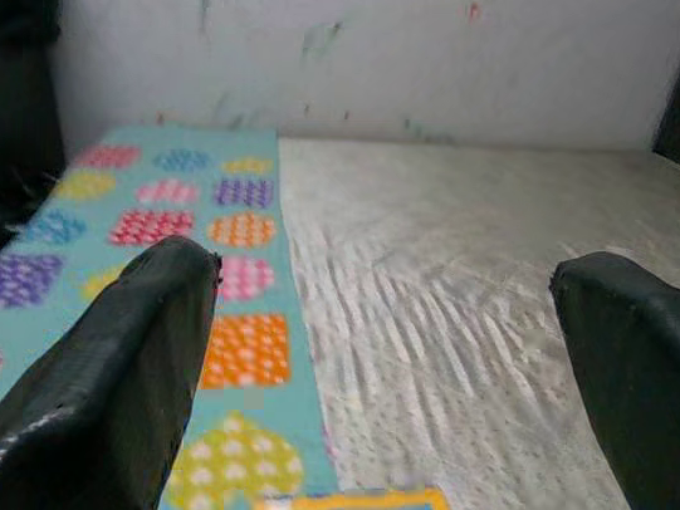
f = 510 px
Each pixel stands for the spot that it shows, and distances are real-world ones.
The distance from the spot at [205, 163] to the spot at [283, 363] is 652 mm.
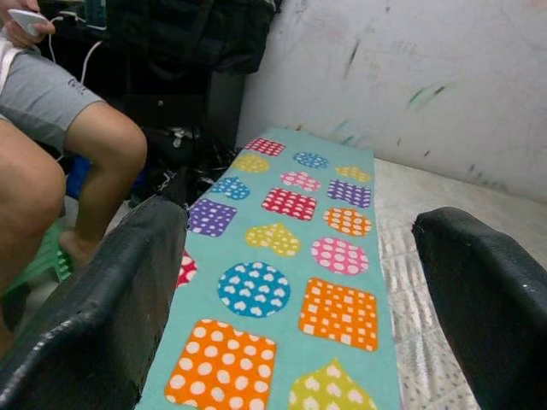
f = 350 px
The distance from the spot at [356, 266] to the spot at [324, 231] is 121 mm.
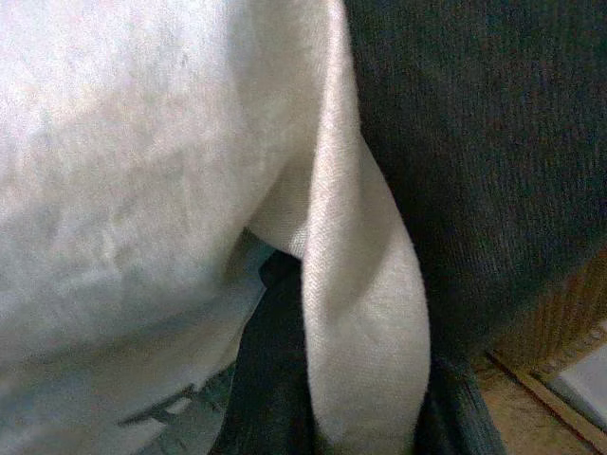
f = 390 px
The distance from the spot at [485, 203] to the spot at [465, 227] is 6 mm.
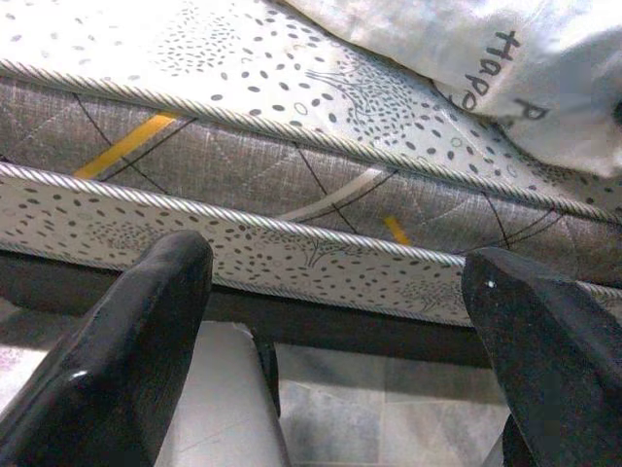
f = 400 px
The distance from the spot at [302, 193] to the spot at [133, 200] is 115 mm.
